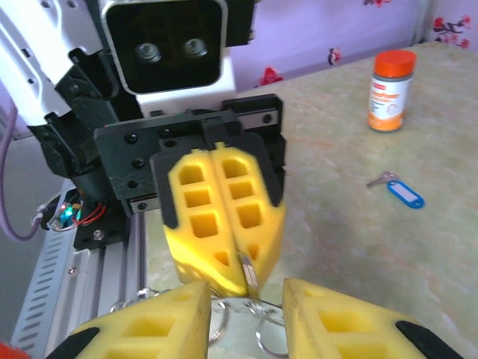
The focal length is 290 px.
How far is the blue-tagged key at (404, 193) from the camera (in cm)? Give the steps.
Actual span ≈ 4.8 cm
Edges: (389, 181), (422, 207)
Apparent span = √((422 - 389)² + (207 - 181)²) = 42 px
Distance = focal length × actual span / apparent span = 290 × 4.8 / 42 = 33.1 cm
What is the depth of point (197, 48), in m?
0.12
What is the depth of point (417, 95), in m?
0.52
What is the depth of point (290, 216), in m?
0.36
